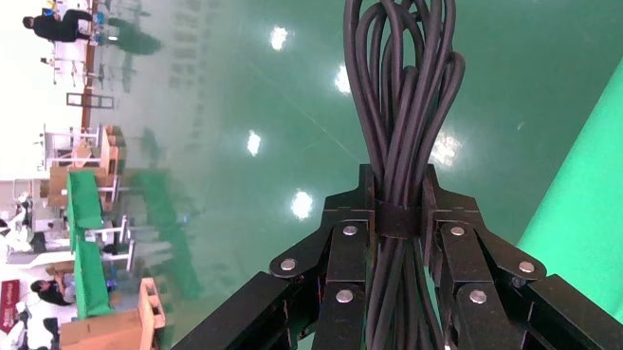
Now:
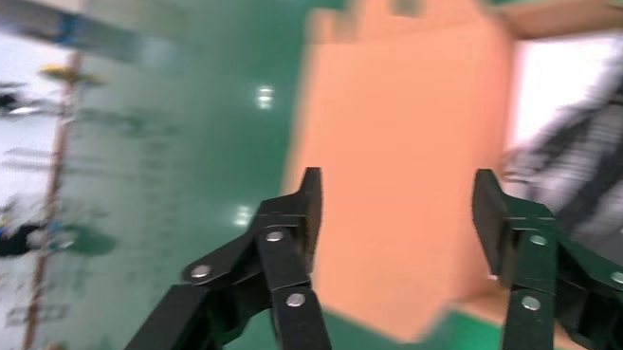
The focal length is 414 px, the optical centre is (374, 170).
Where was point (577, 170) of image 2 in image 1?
out of view
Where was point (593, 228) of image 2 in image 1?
out of view
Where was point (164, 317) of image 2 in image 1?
on the gripper
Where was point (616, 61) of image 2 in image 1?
out of view
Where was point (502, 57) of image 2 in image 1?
out of view
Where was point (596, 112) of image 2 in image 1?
out of view
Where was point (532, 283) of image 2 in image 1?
on the gripper
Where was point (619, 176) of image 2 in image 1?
out of view
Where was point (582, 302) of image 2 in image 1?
on the gripper
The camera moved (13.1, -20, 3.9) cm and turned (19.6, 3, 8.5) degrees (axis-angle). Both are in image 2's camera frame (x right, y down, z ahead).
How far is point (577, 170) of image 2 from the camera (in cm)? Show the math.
In image 1: out of view, so can't triangulate
Estimated depth: about 32.0 cm
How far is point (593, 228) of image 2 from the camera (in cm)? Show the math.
In image 1: out of view, so can't triangulate
Estimated depth: about 30.5 cm
